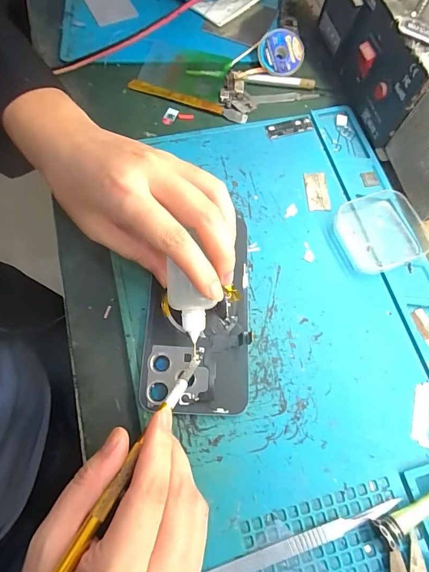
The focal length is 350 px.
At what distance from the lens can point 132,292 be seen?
27.0 cm

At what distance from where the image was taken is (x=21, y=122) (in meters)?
0.239

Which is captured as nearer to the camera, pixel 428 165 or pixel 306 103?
pixel 428 165

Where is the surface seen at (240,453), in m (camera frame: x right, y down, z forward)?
(0.017, 0.111, 0.234)

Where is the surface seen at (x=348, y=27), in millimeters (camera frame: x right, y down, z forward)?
(121, -232, 321)

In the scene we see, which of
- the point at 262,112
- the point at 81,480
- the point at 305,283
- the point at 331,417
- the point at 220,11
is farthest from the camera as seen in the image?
the point at 220,11

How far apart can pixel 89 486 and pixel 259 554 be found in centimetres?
11.3

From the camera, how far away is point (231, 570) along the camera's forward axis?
0.682 feet

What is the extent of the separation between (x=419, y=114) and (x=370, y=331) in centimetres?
17.3

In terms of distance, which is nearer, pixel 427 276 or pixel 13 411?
pixel 427 276

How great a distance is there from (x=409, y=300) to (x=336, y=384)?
0.090 m

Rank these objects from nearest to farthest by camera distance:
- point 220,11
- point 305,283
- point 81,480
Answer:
1. point 81,480
2. point 305,283
3. point 220,11

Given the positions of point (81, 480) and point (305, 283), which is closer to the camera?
point (81, 480)

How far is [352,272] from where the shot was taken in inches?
11.24

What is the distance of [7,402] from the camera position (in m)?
0.342

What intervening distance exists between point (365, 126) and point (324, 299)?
17.9 centimetres

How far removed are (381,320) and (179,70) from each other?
0.309m

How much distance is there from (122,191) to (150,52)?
0.787 feet

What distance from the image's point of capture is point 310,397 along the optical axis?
251 millimetres

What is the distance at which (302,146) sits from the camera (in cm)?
33.1

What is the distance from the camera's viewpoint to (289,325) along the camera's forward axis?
269 millimetres

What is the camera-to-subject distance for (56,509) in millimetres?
179

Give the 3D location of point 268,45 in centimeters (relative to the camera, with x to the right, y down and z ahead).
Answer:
(5.4, -24.0, 35.4)
